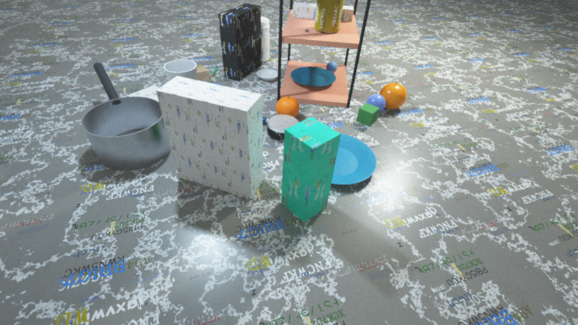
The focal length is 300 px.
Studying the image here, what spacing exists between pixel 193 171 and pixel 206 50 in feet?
2.538

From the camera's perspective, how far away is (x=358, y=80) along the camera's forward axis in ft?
3.541

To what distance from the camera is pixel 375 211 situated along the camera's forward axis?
2.028ft

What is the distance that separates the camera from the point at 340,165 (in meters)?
0.716

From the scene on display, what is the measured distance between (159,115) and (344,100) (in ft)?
1.754

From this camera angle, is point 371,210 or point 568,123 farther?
point 568,123

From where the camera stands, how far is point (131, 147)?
0.638 metres

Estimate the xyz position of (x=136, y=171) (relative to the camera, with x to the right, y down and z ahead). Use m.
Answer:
(-0.343, 0.020, 0.674)

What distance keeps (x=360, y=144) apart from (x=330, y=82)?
325 millimetres

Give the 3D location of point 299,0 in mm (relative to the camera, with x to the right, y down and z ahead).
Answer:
(69, -1040, 1929)

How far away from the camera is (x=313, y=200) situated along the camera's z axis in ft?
1.846

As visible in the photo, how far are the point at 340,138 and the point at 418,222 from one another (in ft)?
0.936

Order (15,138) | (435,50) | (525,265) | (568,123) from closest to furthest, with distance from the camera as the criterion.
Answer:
1. (525,265)
2. (15,138)
3. (568,123)
4. (435,50)

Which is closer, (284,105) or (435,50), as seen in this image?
(284,105)

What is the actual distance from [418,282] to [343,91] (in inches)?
25.49

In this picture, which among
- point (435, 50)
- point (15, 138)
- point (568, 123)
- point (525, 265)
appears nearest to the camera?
point (525, 265)

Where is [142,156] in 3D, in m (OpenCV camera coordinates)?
(-0.324, -0.014, 0.664)

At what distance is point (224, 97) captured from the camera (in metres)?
0.517

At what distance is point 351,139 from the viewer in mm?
778

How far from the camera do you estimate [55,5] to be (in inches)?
63.05

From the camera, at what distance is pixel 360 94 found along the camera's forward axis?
1.002 metres

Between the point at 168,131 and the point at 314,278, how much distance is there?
384 millimetres
